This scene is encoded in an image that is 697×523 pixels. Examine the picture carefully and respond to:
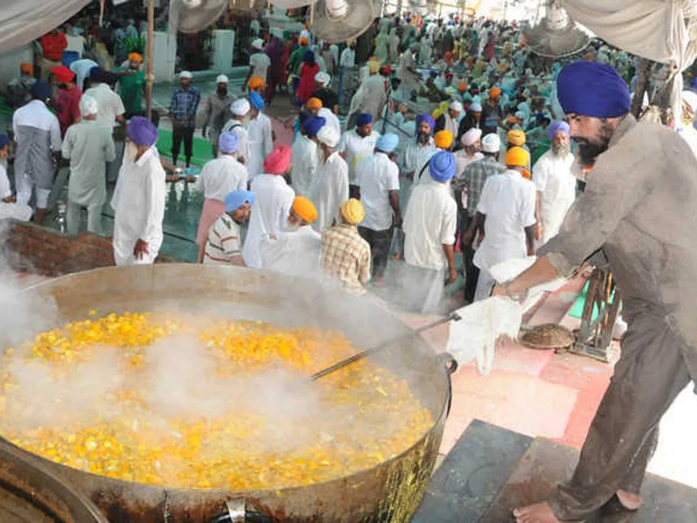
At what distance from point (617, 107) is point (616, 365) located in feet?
4.01

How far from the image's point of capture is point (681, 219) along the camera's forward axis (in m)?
3.25

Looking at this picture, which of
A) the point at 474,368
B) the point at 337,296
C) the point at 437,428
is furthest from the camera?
the point at 474,368

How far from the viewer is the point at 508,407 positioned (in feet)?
18.7

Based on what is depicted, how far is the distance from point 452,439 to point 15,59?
14.3 meters

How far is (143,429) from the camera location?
350cm

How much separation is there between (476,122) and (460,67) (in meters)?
13.9

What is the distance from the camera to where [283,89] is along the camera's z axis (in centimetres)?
2179

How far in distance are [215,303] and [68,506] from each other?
259 centimetres

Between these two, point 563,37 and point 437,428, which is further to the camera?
point 563,37

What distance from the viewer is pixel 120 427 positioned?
11.5 feet

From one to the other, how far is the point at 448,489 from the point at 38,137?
7078 mm

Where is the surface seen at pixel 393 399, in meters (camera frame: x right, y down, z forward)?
(0.25, 0.76, 4.17)

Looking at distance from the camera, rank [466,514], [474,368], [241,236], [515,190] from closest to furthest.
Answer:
[466,514], [474,368], [515,190], [241,236]

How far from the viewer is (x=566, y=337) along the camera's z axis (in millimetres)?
6778

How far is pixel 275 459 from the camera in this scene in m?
3.34

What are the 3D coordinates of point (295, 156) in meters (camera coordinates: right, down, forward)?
(-0.66, -1.32, 9.46)

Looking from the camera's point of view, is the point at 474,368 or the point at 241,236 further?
the point at 241,236

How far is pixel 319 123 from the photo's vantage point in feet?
29.4

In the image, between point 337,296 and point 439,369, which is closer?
point 439,369

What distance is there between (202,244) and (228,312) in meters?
2.11

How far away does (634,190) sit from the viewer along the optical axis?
3203mm

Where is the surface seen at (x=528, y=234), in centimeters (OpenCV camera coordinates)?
(182, -27, 774)
